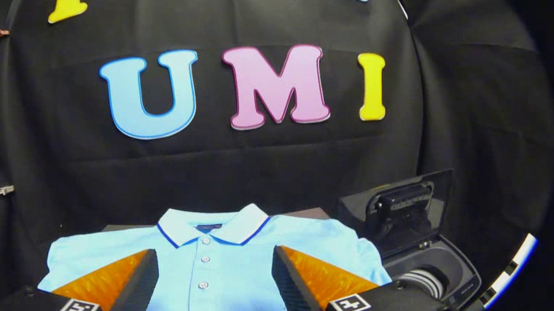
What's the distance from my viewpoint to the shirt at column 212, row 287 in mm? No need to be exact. 201 mm
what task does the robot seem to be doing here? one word Folding
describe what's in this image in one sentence A light blue polo shirt lies between two orange gripper fingers, with an open black case to its right and colorful foam-style letters on a black cloth behind it.
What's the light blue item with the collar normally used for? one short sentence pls It's worn as clothing on the upper body.
